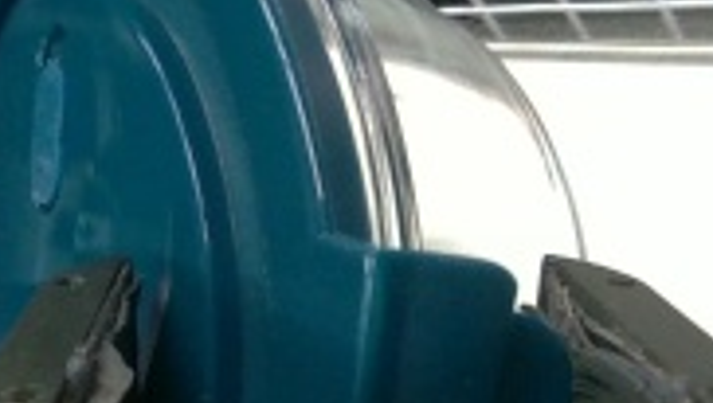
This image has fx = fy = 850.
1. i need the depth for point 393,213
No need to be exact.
0.08m.
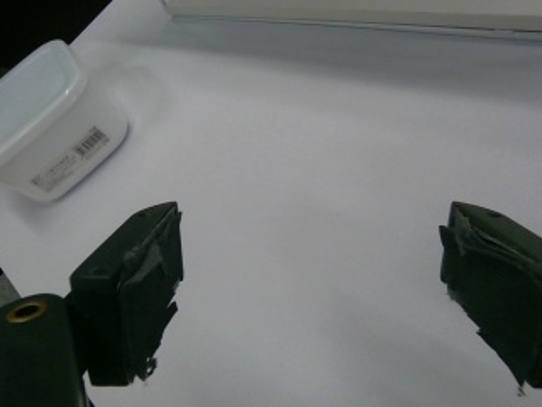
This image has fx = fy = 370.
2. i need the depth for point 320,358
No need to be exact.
0.17m.
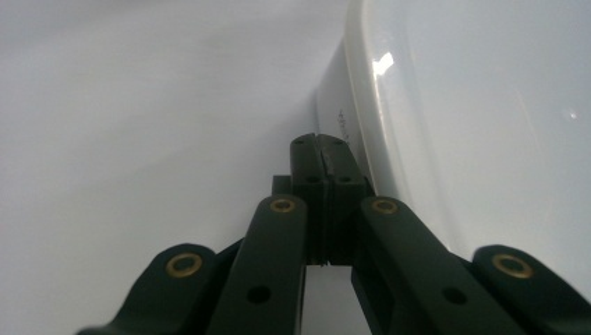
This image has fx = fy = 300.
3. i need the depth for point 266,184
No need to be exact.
0.13m.
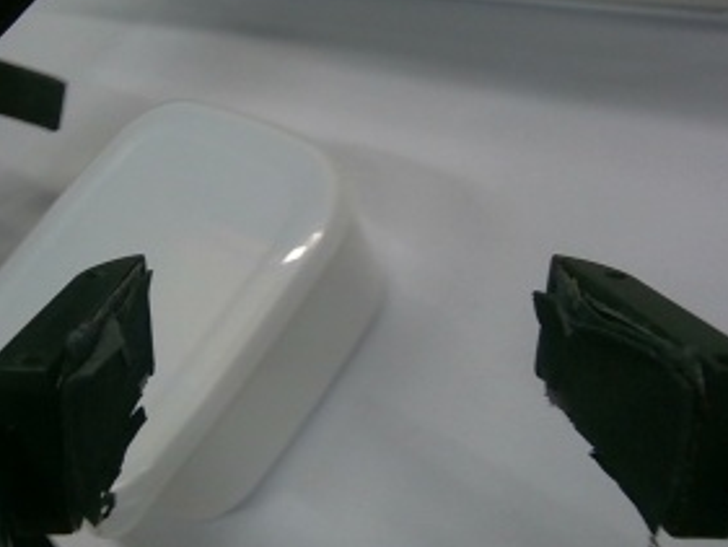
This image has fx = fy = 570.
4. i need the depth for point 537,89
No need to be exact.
0.24m.
